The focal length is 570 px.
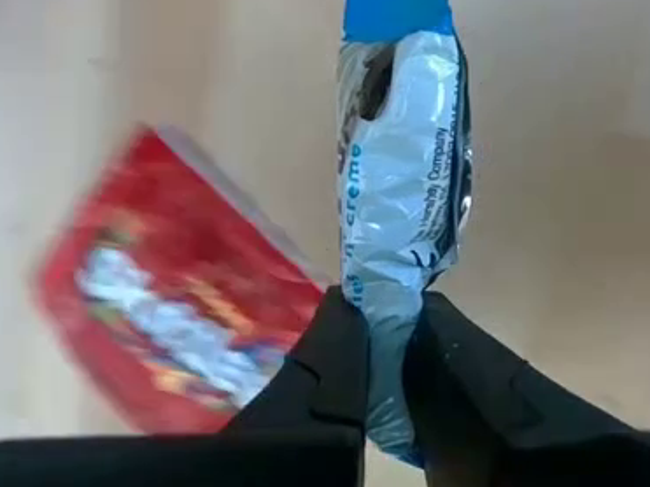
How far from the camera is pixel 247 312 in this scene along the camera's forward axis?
0.141m

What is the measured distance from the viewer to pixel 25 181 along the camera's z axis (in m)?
0.159

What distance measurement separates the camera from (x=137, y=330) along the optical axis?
0.153 m

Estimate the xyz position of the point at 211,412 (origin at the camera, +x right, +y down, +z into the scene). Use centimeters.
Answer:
(-2.9, 4.4, 15.0)

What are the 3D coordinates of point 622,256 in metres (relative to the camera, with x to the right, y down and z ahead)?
(0.063, 0.003, 0.117)

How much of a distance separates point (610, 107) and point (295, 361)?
83 millimetres

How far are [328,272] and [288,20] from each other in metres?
0.058

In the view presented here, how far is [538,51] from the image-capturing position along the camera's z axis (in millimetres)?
114

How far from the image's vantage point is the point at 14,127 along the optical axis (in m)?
0.156

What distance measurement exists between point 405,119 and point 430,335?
1.30 inches

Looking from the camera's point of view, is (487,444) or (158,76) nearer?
(487,444)

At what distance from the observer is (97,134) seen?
14.9 cm

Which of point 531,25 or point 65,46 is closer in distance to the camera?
point 531,25

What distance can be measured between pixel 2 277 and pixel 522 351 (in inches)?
5.66

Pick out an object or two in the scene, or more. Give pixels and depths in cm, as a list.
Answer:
- wrapper (393, 321): 9.1 cm

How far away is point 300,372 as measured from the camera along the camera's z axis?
73mm

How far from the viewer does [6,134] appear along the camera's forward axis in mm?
157

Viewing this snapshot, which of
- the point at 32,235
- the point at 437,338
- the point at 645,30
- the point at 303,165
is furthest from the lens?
the point at 32,235
